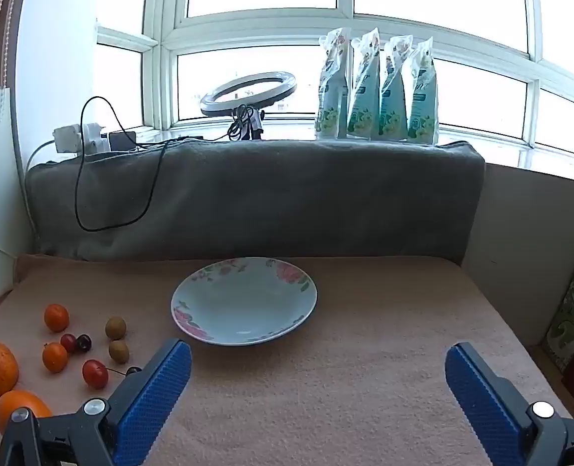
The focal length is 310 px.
**Question:** In this picture, how far from the camera is point (72, 142)?
**Answer:** About 43.2 centimetres.

**Question:** Could you estimate how far point (150, 233) is from the camera?
**Answer:** About 44.5 centimetres.

**Question:** Can you tell how much farther the camera is from point (528, 362) than from point (514, 403)?
**Answer:** About 19.1 centimetres.

**Question:** Let me know the depth of point (124, 163).
**Answer:** About 42.2 centimetres.

**Question:** how far between point (329, 233) and point (72, 142)
**Answer:** About 47.9 centimetres.

**Question:** between point (329, 233) and point (449, 112) which is further from camera
**Answer:** Point (449, 112).

**Question:** Can you measure point (514, 403) to point (528, 362)?
**Answer:** About 30.3 centimetres.

